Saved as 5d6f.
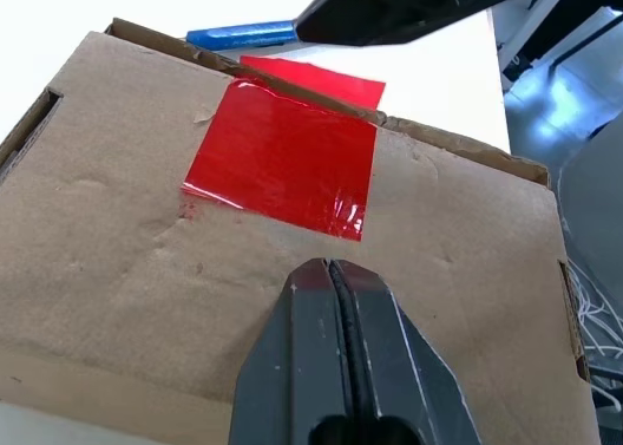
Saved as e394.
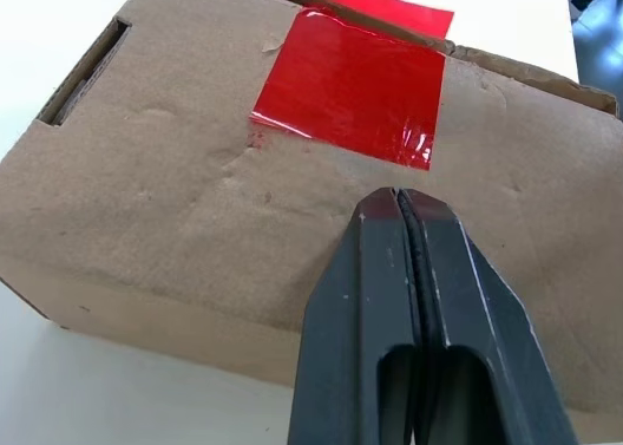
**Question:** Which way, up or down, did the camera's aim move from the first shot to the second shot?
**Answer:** Down

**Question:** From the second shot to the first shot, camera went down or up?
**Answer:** Up

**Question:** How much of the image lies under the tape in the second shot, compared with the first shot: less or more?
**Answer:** More

